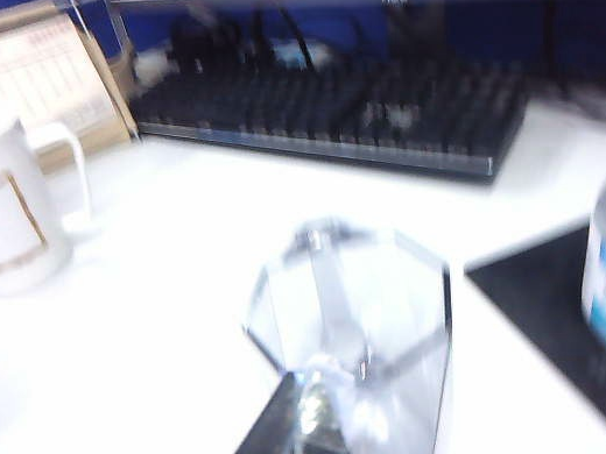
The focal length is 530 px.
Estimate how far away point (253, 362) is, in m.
0.30
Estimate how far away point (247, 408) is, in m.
0.28
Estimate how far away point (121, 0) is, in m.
0.56
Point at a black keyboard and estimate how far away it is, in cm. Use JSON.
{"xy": [435, 116], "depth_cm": 45.2}
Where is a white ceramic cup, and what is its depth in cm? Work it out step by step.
Location: (21, 243)
Edge pixels: (30, 130), (30, 286)
Apparent size = 286 - 130 = 156 px
True size ≈ 11.2 cm
Distance = focal length · true size / apparent size = 530 · 11.2 / 156 = 38.1 cm
